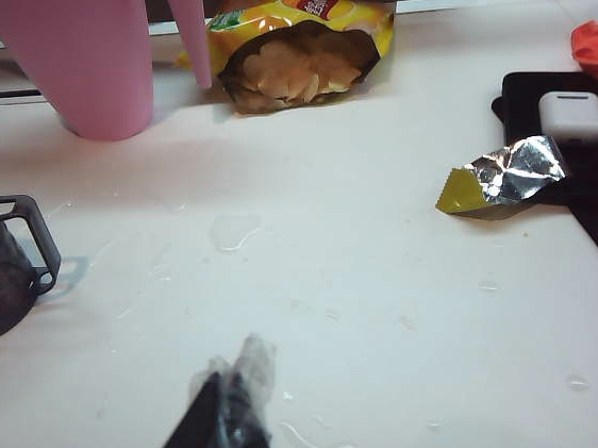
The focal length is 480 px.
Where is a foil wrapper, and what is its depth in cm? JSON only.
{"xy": [491, 189], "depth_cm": 33.4}
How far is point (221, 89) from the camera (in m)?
0.531
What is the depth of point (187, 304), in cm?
32.6
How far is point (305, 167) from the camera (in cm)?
41.6
